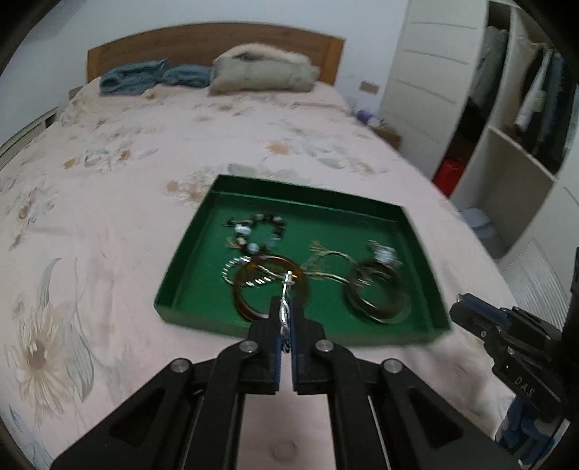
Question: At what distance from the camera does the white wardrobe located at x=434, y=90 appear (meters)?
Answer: around 0.929 meters

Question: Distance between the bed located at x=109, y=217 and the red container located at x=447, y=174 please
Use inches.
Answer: around 61.9 inches

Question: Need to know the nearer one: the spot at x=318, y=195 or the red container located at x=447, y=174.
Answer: the spot at x=318, y=195

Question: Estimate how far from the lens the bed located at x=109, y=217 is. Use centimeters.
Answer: around 24.8 centimeters

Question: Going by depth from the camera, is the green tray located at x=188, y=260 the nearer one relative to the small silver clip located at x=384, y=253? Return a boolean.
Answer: true

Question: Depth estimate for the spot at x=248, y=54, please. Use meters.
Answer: around 0.836 meters

